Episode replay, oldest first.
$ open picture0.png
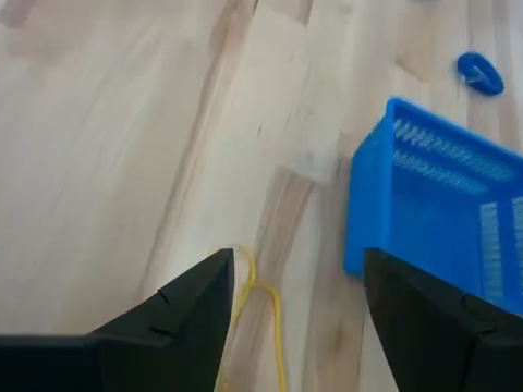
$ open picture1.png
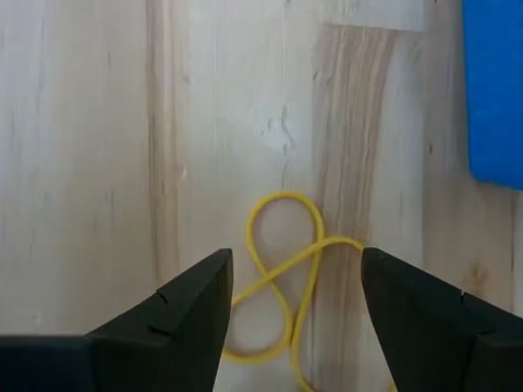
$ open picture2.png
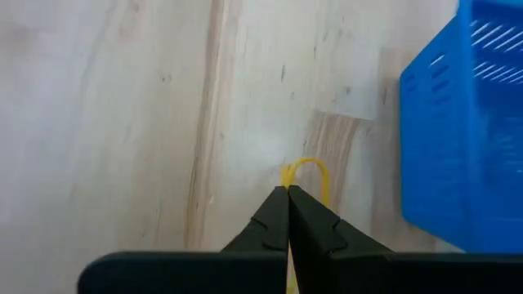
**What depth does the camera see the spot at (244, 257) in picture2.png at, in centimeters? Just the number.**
3.5

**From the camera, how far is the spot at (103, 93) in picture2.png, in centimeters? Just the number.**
12.1

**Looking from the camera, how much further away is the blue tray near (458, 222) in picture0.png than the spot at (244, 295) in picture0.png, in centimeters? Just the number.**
8.2

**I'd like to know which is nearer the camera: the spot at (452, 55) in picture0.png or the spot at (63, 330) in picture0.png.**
spot at (63, 330) in picture0.png

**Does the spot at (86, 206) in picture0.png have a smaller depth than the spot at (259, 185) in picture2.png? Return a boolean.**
false

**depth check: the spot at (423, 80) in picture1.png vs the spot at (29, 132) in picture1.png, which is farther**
spot at (423, 80) in picture1.png

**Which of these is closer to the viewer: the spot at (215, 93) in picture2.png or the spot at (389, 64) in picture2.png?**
spot at (215, 93) in picture2.png

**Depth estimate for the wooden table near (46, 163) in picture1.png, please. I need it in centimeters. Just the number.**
10.6

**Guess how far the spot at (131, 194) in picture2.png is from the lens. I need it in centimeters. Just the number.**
11.7

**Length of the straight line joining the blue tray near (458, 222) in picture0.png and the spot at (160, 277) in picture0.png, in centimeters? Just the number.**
22.9

